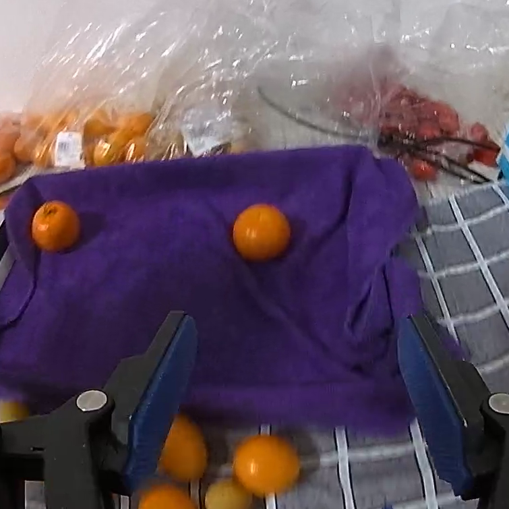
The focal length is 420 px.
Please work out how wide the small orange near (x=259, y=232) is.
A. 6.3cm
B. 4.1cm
B. 4.1cm
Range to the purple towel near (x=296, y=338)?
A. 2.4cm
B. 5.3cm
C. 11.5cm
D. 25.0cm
D. 25.0cm
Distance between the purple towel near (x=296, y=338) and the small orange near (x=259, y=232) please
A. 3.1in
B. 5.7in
A. 3.1in
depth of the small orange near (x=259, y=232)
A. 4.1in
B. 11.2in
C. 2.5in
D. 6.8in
B. 11.2in
